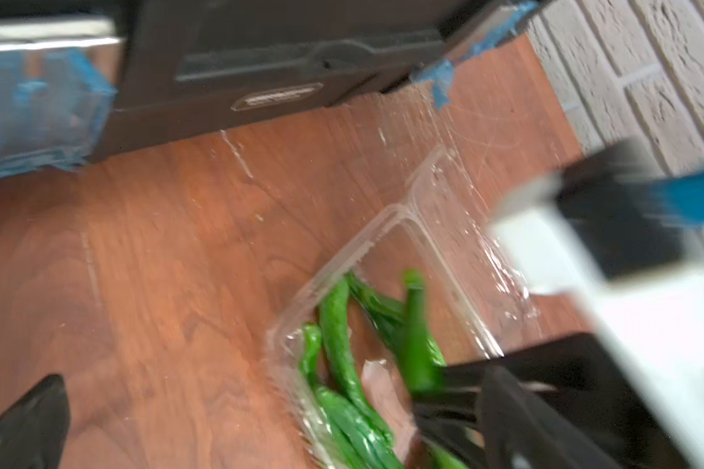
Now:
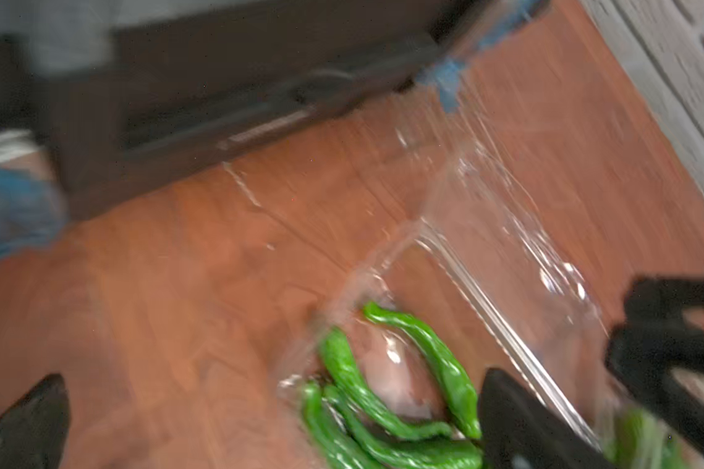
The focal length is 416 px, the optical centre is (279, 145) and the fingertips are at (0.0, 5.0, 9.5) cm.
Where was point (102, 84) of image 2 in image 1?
out of view
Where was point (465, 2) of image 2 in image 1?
[475, 4]
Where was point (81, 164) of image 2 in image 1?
[139, 77]
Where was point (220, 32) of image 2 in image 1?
out of view
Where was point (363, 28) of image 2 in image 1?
[400, 5]
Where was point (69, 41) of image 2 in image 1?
out of view
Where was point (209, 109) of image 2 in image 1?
[257, 53]
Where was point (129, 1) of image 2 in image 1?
out of view
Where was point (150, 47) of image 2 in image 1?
out of view
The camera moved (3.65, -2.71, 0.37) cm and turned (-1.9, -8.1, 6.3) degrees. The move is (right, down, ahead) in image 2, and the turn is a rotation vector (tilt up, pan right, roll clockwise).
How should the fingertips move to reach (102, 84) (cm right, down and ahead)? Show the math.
In image 1: out of view, so can't triangulate
Depth ≈ 10.2 cm
Right of the camera = (x − centre x) × depth / focal length = (102 − 279) × 10.2 / 416 = -4.3 cm
Down from the camera = (y − centre y) × depth / focal length = (84 − 145) × 10.2 / 416 = -1.5 cm
Offset = (right, down, depth) − fingertips = (-4.3, -1.5, 10.2) − (0.0, 5.0, 9.5) = (-4.3, -6.5, 0.7) cm
Is that point where the fingertips would close? no
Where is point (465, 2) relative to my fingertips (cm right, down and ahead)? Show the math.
In image 1: (475, 4)
Lens distortion: small
With the camera's turn undone = (475, 4) rotated by (1.9, 8.1, -6.3) degrees = (536, -50)
Disparity in x = 536 − 465 = 71 px
Pixels from centre = 536 − 279 = 257 px
Depth = (focal length × move right − pixels from centre × move ahead) / disparity = (416 × 3.65 − 257 × 0.37) / 71 = (1518.4 − 95.09) / 71 = 1423.31 / 71 = 20.0 cm
Right of the camera ≈ 9.0 cm
Down from the camera ≈ -6.5 cm
Offset = (right, down, depth) − fingertips = (9.0, -6.5, 20.0) − (0.0, 5.0, 9.5) = (9.0, -11.5, 10.5) cm
Is that point where the fingertips would close? no
